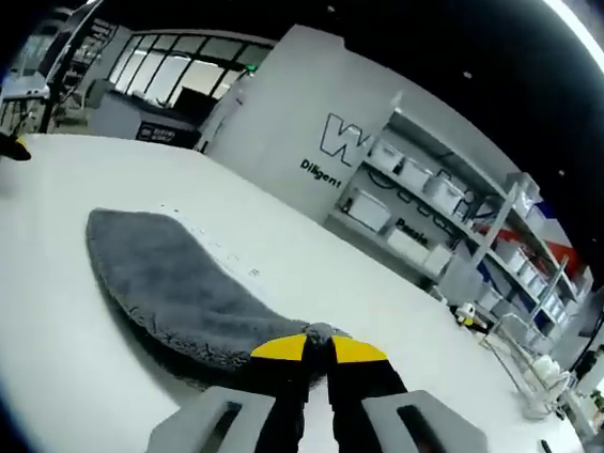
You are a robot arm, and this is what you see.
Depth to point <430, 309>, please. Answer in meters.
0.70m
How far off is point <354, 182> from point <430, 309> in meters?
1.95m
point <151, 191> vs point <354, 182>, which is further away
point <354, 182>
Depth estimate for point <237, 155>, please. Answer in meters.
2.56m
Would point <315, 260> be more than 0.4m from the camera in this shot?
yes
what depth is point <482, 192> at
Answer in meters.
2.01m
